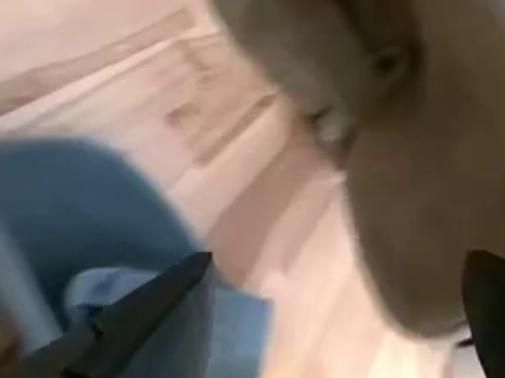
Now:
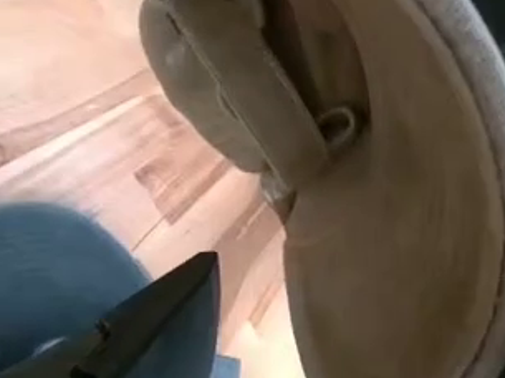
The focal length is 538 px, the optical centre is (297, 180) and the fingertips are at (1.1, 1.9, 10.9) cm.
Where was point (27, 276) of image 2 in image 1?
[66, 207]
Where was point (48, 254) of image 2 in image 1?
[85, 187]
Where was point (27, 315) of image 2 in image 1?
[66, 244]
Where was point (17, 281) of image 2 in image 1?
[56, 211]
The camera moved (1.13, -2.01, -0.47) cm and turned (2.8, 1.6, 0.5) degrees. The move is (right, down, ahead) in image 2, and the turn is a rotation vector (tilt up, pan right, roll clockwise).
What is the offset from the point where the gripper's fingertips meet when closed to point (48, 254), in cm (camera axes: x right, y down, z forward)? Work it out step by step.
Same point in image 1: (85, 187)
Lens distortion: small
With the camera's turn undone = (85, 187) rotated by (-2.8, -1.6, -0.5) degrees = (67, 216)
Parallax in y = 216 − 254 = -38 px
Pixels from centre = 216 − 180 = 36 px
Depth = (focal length × move down − pixels from centre × move ahead) / parallax = (538 × (-2.01) − 36 × (-0.47)) / (-38) = (-1081.38 − (-16.92)) / (-38) = -1064.46 / (-38) = 28.0 cm
Right of the camera = (x − centre x) × depth / focal length = (48 − 297) × 28.0 / 538 = -13.0 cm
Down from the camera = (y − centre y) × depth / focal length = (254 − 180) × 28.0 / 538 = 3.9 cm
From the fingertips = (right, down, depth) − fingertips = (-13.0, 3.9, 28.0) − (1.1, 1.9, 10.9) = (-14.1, 2.0, 17.1) cm
Between the fingers? no
